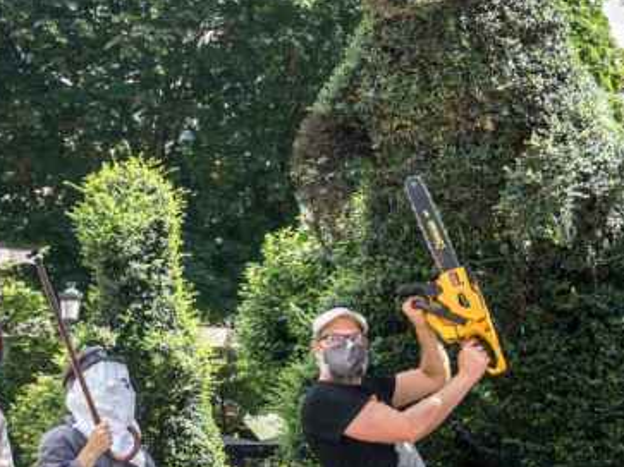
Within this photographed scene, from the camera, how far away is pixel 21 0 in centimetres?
2875

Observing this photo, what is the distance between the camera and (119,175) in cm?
992

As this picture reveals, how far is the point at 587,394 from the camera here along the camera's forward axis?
8007 millimetres

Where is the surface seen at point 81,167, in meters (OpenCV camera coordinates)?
(-4.69, -1.34, 30.00)

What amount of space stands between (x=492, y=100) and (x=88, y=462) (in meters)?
3.44

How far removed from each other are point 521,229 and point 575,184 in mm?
407

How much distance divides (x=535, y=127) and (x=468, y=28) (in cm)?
72

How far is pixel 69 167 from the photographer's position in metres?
30.0

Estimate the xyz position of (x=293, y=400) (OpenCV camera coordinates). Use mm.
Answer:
(-125, 1134, 9692)

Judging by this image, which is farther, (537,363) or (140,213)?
(140,213)

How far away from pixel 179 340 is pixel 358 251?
1.54 m

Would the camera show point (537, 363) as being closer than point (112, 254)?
Yes

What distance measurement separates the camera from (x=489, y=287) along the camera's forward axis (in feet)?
27.5

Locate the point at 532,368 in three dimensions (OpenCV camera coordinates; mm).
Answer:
(1267, 777, 8158)

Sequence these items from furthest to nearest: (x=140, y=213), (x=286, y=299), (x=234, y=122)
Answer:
(x=234, y=122)
(x=286, y=299)
(x=140, y=213)

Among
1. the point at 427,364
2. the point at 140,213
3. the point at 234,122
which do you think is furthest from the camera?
the point at 234,122

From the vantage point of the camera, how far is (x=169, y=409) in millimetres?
9838

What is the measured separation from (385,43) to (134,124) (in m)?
21.4

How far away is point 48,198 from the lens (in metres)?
30.8

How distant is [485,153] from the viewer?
844 centimetres

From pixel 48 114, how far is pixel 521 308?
22.1 meters

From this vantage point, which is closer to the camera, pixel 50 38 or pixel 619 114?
pixel 619 114

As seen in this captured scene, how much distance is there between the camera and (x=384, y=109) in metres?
8.80
